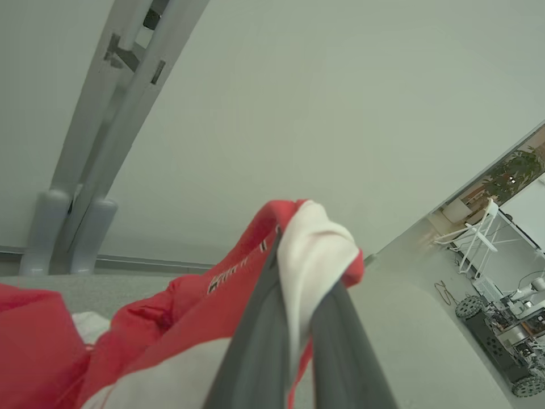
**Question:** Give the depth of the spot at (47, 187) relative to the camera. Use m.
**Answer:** 0.468

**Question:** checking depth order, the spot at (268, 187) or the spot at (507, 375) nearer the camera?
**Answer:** spot at (268, 187)

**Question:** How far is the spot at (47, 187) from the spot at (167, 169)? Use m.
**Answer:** 0.190

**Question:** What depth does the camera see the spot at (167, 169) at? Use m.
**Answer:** 0.520

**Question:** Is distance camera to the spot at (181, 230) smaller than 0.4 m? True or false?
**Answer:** false

